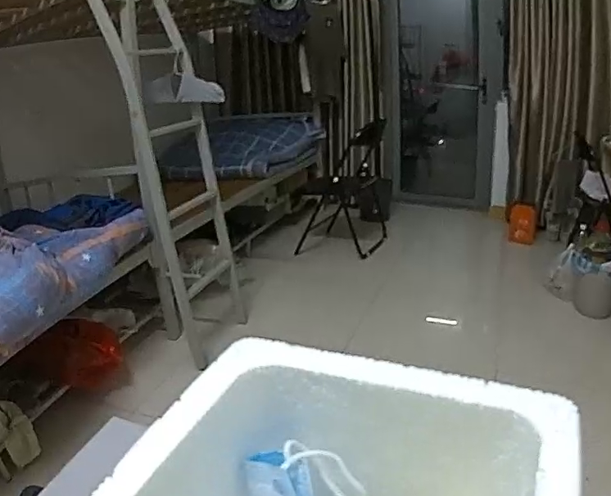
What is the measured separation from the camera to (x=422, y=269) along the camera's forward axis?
265.1cm

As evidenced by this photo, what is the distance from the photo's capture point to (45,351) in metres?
1.612

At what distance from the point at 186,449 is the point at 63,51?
2.922 meters

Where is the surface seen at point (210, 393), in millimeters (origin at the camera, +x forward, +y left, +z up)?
(219, 44, -65)

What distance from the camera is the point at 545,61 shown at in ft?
9.733

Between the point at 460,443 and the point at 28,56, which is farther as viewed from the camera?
the point at 28,56

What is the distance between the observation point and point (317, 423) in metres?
0.237

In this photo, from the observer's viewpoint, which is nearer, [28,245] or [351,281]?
[28,245]

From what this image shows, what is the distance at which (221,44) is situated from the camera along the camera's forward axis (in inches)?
147.58

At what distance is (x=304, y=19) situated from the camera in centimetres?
265.4

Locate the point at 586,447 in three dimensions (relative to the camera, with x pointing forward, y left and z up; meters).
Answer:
(1.325, -0.903, -0.584)

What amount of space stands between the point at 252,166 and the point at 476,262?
1.377 m

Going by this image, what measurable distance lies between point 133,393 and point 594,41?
11.118ft

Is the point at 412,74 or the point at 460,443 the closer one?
the point at 460,443

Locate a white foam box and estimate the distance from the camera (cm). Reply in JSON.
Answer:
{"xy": [555, 428], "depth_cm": 18.1}

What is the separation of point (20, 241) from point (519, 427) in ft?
4.719

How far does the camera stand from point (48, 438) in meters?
1.485

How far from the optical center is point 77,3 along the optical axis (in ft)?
5.535
